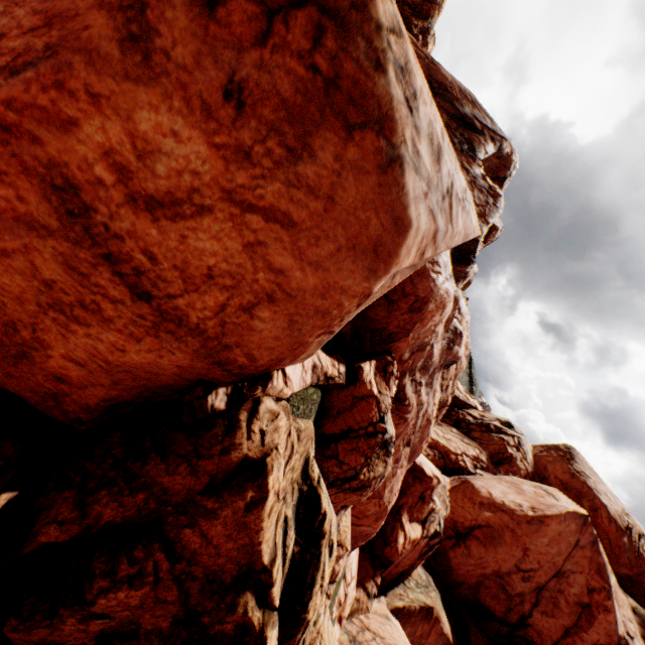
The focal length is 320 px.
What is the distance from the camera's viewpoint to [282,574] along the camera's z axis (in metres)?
2.95

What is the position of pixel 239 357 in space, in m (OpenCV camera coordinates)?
(-0.65, 0.27, 2.50)

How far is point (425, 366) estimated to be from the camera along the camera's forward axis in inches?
260

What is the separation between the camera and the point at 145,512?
7.90 feet

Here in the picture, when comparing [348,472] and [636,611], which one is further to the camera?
[636,611]

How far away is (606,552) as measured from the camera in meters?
32.6

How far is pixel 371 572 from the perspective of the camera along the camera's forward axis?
595 inches

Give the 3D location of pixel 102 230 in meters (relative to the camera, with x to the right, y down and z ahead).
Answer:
(-1.37, -0.57, 2.01)

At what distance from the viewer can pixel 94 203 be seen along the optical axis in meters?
1.94

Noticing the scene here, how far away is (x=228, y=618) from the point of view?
93.4 inches

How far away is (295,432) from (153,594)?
1.84 metres

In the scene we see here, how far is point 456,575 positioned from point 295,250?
1165 inches

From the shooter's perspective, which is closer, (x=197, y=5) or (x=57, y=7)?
(x=197, y=5)

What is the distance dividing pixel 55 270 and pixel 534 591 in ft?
117

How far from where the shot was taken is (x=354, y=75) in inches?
72.0

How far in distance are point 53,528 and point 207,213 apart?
237cm

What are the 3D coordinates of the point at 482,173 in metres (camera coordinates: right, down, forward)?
(3.43, -3.19, 6.93)

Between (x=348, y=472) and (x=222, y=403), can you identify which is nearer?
(x=222, y=403)

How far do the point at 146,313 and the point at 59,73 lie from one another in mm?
1370

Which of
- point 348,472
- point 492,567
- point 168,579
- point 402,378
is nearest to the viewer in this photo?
point 168,579

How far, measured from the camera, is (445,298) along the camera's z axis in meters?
5.42

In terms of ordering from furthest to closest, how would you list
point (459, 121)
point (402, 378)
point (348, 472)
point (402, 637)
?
1. point (402, 637)
2. point (459, 121)
3. point (402, 378)
4. point (348, 472)

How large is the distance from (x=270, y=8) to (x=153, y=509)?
3.26 m
